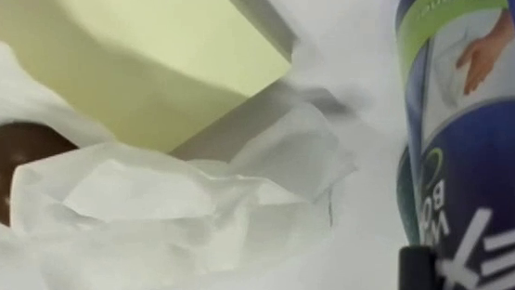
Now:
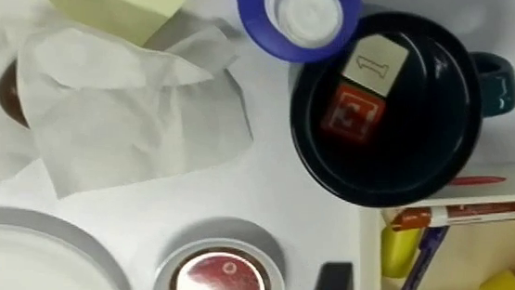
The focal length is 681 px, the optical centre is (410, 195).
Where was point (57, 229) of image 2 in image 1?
out of view
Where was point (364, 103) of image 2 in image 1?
hidden
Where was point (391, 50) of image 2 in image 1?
out of view
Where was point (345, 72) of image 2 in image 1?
hidden
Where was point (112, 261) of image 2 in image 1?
out of view
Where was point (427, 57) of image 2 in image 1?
out of view
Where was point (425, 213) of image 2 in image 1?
out of view
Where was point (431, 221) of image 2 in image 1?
out of view
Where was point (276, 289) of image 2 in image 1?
out of view
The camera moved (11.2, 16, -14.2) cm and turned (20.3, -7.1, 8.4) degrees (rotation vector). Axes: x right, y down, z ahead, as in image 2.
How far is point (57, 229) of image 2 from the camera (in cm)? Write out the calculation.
In image 1: out of view, so can't triangulate
Estimated depth ≈ 42.1 cm
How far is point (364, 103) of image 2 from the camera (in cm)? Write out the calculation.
In image 1: hidden, so can't triangulate
Estimated depth ≈ 39.1 cm
